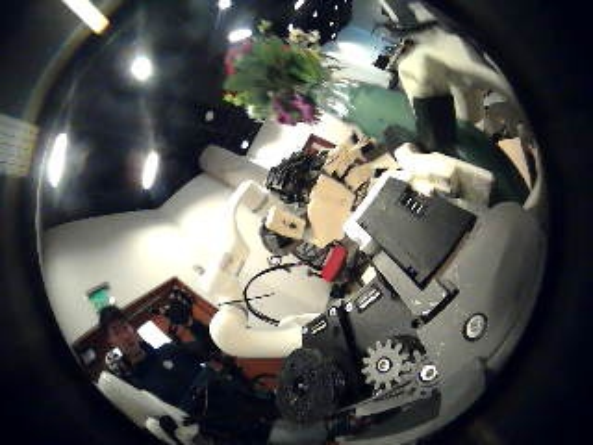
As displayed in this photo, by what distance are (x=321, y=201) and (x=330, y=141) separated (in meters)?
4.594

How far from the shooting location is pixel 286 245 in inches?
8.17

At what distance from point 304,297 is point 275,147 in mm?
4066

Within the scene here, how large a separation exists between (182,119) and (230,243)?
3019 mm

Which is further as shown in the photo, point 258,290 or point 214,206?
point 214,206

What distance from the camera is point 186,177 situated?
252.9 centimetres

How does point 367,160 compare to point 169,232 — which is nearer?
point 367,160

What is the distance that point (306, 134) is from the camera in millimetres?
3889

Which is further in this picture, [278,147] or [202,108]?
[278,147]

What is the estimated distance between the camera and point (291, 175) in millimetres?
201

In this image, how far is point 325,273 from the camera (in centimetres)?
183.2

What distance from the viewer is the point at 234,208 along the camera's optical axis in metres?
0.367

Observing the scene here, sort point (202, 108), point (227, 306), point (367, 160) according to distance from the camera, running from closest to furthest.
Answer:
point (367, 160)
point (227, 306)
point (202, 108)

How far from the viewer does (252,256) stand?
2.159 meters

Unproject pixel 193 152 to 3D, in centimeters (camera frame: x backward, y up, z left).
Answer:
(-243.4, 141.9, 210.7)

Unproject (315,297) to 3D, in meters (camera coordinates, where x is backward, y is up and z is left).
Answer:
(-2.164, -1.327, -0.406)

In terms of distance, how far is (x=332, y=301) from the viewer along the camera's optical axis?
2134 millimetres

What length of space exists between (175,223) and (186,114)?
6.673 feet

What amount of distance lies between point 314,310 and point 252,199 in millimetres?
2293

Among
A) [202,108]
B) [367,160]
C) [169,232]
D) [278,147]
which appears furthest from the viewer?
[278,147]

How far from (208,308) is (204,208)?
174.2 cm

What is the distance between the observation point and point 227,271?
0.349 m

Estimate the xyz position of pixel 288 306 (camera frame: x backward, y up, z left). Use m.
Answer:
(-1.925, -1.339, 0.058)
